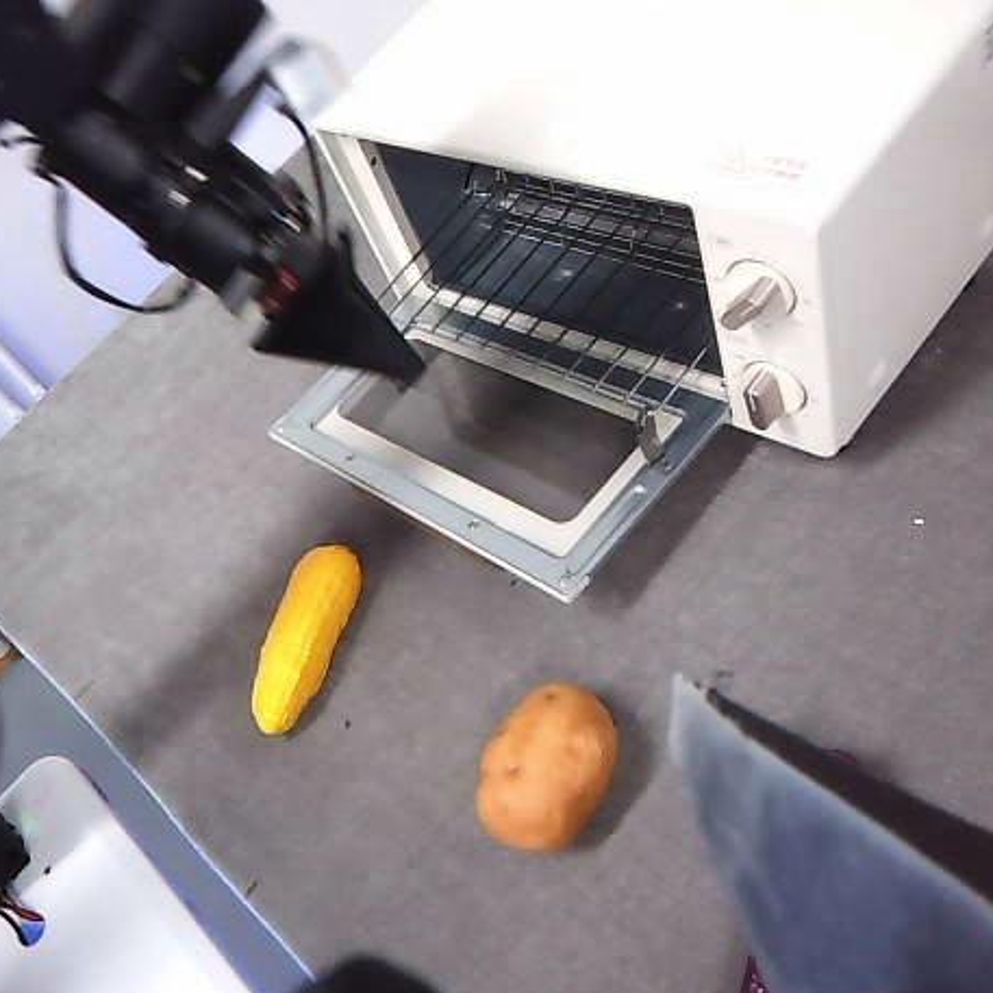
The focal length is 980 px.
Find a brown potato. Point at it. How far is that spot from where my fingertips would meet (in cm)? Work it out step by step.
Where the fingertips would meet: pixel (351, 707), depth ≈ 13.4 cm
Brown potato: pixel (548, 759), depth ≈ 50.1 cm
Ahead = object depth - fingertip depth = 50.1 - 13.4 = 36.7 cm
Right of the fingertips ≈ 10.1 cm
Down from the fingertips ≈ 9.7 cm
Straight-line distance = sqrt(ahead^2 + right^2 + down^2) = sqrt(36.7^2 + 10.1^2 + 9.7^2) = 39.3 cm
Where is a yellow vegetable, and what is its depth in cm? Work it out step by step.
Position in the image: (322, 587)
Edge pixels: (263, 732), (341, 545)
Apparent span = sqrt((341 - 263)^2 + (732 - 545)^2) = 203 px
True span ≈ 13.4 cm
Distance = focal length * true span / apparent span = 980 * 13.4 / 203 = 64.7 cm
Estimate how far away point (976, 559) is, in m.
0.523
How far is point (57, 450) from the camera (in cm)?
91.2
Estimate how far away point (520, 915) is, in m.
0.068
